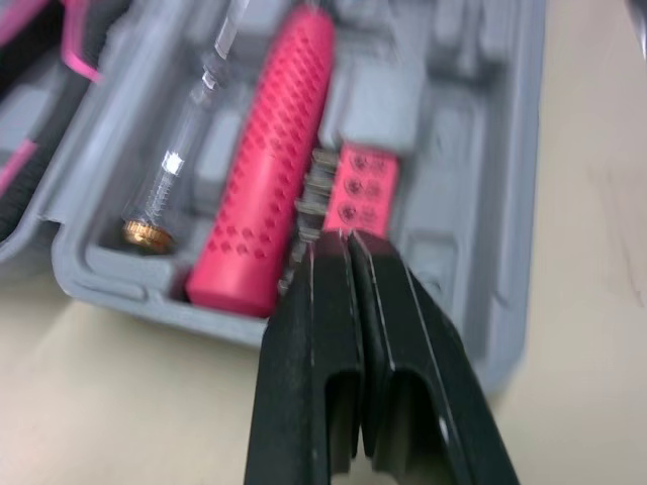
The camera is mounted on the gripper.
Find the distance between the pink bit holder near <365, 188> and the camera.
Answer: The camera is separated from the pink bit holder near <365, 188> by 107 mm.
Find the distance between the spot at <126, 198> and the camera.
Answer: The camera is separated from the spot at <126, 198> by 114 mm.
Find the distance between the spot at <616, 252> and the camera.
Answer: The camera is separated from the spot at <616, 252> by 113 mm.
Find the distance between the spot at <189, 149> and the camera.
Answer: The camera is separated from the spot at <189, 149> by 123 mm.
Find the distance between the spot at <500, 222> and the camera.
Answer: The camera is separated from the spot at <500, 222> by 97 mm.
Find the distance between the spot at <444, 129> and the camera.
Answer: The camera is separated from the spot at <444, 129> by 120 mm.
